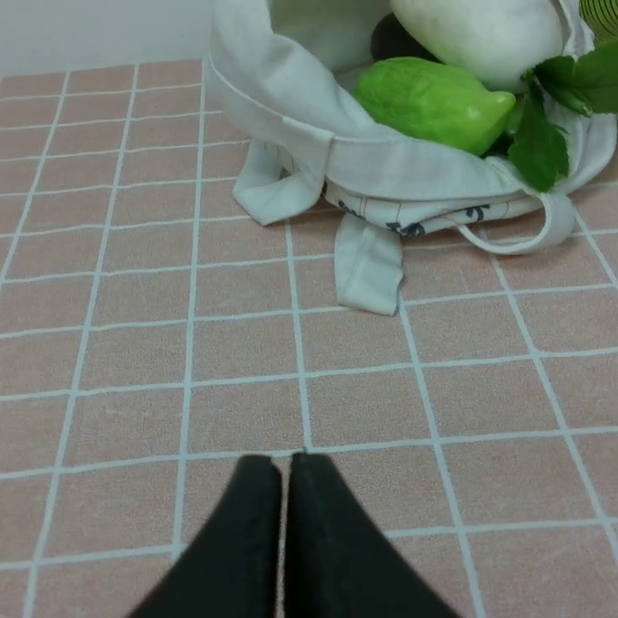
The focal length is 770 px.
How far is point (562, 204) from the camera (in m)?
0.338
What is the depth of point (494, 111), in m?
0.339
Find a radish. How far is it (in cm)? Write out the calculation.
Position in the image: (491, 37)
Endpoints: (424, 46), (562, 46)
Apparent span = 562 − 424 = 138 px
Actual span ≈ 6.5 cm
Depth = focal length × actual span / apparent span = 770 × 6.5 / 138 = 36.3 cm
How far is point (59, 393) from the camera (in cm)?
31.3
